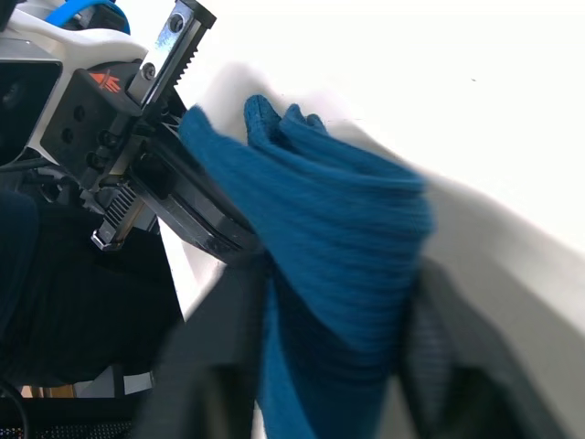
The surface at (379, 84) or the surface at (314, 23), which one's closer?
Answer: surface at (379, 84)
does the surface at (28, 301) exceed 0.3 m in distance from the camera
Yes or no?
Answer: yes
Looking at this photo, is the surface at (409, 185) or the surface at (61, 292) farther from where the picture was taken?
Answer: surface at (61, 292)
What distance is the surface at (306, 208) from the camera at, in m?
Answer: 0.071
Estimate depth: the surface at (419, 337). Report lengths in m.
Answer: 0.065
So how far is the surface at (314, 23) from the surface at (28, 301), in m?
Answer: 0.544
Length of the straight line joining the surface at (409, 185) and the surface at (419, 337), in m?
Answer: 0.031
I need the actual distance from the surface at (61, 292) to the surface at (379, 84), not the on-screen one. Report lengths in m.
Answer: 0.573
